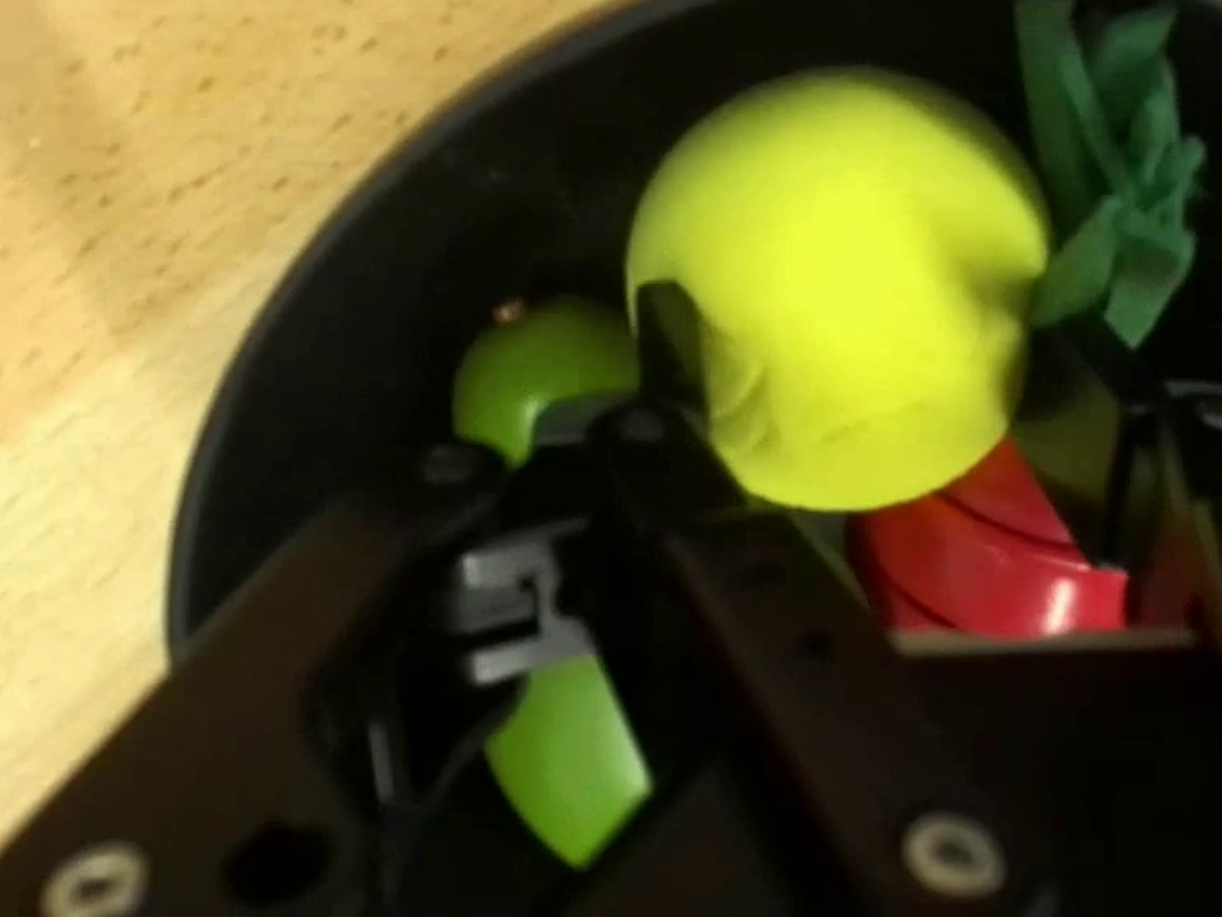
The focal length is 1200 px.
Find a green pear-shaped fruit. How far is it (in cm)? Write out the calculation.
Pixel: (840, 222)
Opposite edges: (753, 90), (961, 473)
Span in pixels = √((961 - 753)² + (473 - 90)²) = 436 px
Real span ≈ 5.9 cm
Distance from the camera = focal length × real span / span in pixels = 1200 × 5.9 / 436 = 16.2 cm
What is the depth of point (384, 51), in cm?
17.8
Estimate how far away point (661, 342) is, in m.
0.150
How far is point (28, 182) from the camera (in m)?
0.177
